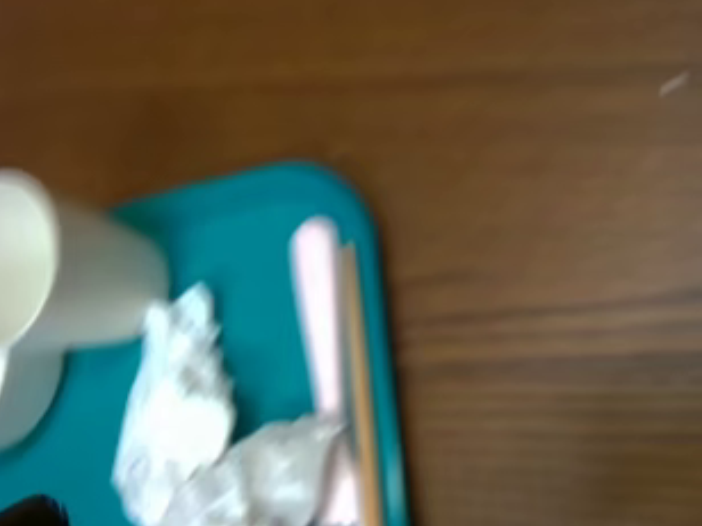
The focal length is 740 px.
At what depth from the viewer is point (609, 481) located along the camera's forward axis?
279 millimetres

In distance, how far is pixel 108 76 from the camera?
1.427ft

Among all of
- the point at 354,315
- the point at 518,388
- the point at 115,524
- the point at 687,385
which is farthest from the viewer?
the point at 115,524

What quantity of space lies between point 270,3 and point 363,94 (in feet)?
0.262

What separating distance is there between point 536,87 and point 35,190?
21.6 centimetres

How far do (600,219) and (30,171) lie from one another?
33.0 centimetres

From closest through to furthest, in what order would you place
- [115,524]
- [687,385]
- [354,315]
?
[687,385] → [354,315] → [115,524]

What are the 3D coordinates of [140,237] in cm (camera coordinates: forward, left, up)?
(37.8, 10.4, 1.2)

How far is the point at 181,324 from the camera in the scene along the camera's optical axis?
36.4 cm

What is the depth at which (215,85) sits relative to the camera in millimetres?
398

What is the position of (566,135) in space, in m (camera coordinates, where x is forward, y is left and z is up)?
(0.307, -0.092, 0.054)

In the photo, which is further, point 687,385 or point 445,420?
point 445,420

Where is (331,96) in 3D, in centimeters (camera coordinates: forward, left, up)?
(36.4, 0.8, 8.1)

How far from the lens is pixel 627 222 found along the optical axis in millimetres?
290

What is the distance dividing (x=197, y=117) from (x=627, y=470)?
274mm

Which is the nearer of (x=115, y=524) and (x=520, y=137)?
(x=520, y=137)

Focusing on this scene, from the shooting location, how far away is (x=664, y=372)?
0.904 feet

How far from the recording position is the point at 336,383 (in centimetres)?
33.0

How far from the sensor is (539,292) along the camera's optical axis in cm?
30.3

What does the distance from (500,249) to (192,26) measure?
0.218m

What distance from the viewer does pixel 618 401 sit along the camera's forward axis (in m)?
0.282

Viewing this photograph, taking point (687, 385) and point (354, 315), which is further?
point (354, 315)

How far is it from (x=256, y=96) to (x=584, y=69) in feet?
0.545
